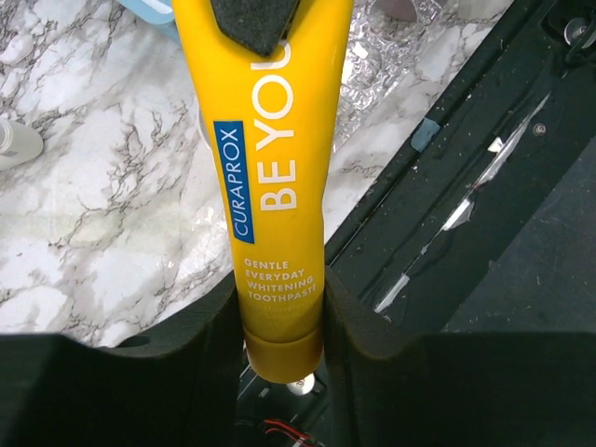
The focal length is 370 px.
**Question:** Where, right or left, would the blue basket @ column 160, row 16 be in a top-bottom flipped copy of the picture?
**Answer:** left

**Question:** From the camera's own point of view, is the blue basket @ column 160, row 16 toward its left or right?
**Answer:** left

